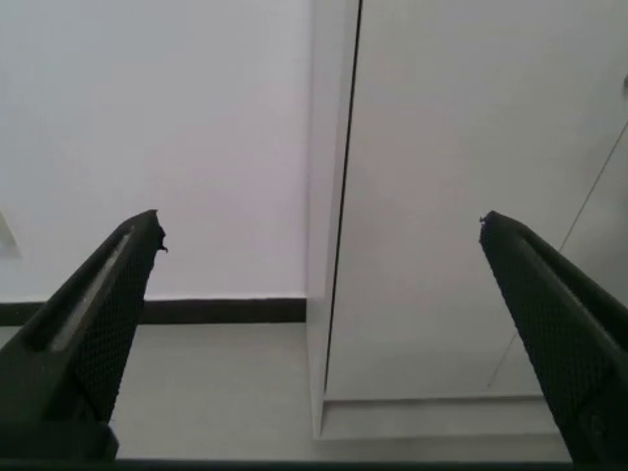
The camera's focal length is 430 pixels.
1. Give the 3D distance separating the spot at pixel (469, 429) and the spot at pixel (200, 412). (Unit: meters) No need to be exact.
Close to 0.43 meters.
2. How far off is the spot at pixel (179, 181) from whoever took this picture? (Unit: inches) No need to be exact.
Roughly 25 inches from the viewpoint.
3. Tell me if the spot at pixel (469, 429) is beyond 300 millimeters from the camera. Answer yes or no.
Yes.
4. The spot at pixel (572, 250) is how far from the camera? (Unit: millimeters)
About 436 millimeters.
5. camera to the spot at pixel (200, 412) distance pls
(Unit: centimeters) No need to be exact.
The camera is 68 centimeters from the spot at pixel (200, 412).
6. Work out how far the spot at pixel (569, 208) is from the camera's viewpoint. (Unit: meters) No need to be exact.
It's about 0.40 meters away.
